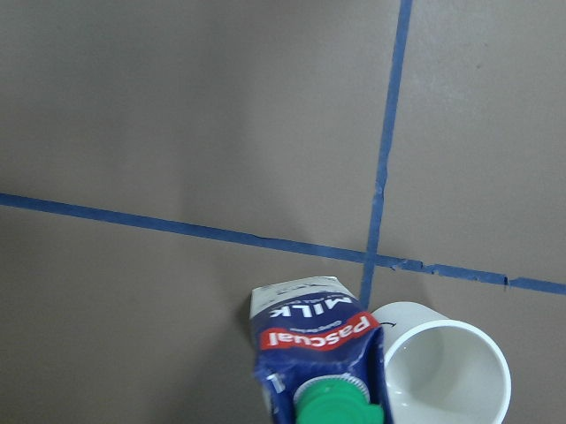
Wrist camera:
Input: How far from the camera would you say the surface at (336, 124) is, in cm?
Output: Around 36.0 cm
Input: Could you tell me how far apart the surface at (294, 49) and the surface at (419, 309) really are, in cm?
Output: Around 24.3 cm
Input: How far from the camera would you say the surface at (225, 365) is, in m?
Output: Around 0.352 m
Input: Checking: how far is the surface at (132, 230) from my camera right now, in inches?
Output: Around 13.7 in
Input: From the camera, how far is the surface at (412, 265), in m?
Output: Around 0.364 m
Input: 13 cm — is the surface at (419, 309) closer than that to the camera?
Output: No
